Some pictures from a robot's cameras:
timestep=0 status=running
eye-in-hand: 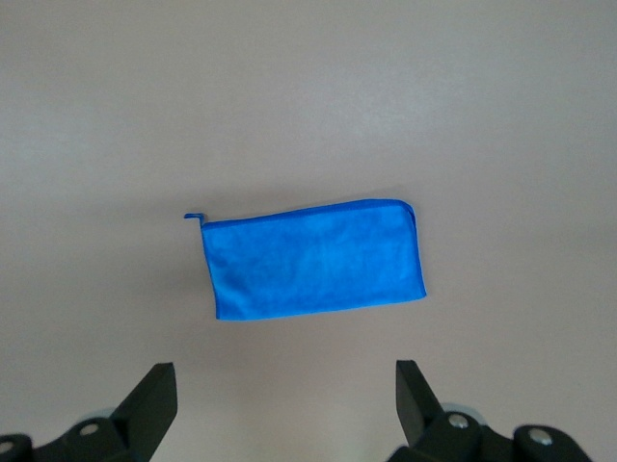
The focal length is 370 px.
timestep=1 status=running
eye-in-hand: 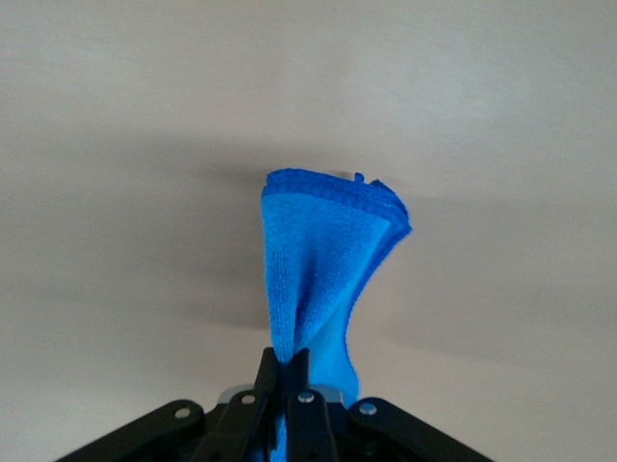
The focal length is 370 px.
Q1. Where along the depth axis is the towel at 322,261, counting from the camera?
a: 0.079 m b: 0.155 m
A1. b

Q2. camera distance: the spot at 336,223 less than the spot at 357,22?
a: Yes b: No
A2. a

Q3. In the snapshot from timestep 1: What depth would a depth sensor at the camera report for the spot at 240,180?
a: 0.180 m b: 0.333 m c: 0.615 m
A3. b

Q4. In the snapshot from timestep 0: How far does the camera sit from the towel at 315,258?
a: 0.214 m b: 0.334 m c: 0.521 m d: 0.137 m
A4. c

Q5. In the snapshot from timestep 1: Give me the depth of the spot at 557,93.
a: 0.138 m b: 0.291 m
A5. b

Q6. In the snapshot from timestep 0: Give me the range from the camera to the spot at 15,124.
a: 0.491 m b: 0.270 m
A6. a

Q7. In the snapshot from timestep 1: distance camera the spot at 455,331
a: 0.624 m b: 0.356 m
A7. b

